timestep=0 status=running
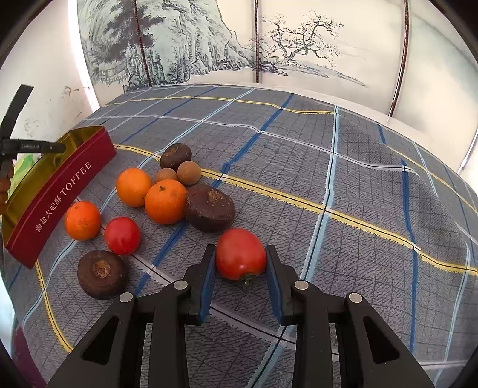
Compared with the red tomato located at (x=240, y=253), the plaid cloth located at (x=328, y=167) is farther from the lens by 0.09 meters.
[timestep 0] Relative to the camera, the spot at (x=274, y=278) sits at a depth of 0.09 meters.
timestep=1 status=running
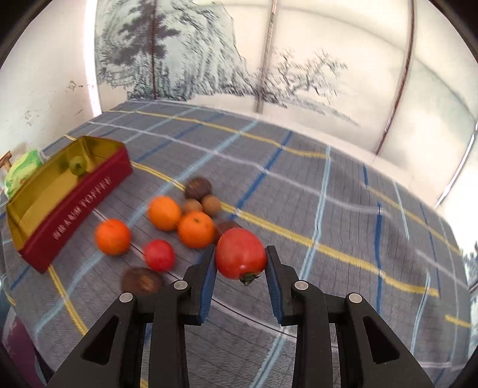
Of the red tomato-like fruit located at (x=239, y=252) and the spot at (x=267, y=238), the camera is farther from the spot at (x=267, y=238).
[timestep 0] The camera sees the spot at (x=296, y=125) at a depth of 0.26 meters.
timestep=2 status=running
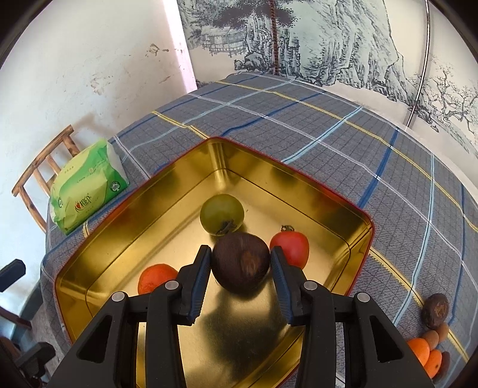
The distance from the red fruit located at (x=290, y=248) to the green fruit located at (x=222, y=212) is 0.06 meters.
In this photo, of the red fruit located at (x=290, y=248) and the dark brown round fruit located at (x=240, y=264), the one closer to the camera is the dark brown round fruit.
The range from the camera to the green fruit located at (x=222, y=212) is 0.15 meters.
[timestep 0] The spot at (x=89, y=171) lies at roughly 0.19 meters from the camera.
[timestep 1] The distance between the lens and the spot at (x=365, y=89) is 0.43 meters.
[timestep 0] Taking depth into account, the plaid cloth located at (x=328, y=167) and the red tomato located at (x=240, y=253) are 0.15 meters apart.
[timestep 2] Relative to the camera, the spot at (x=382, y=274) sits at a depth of 0.12 meters.
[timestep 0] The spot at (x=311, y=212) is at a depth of 0.15 meters.
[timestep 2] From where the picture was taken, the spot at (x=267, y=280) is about 0.14 meters away.
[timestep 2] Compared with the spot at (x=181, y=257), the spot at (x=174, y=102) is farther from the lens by 0.23 meters.
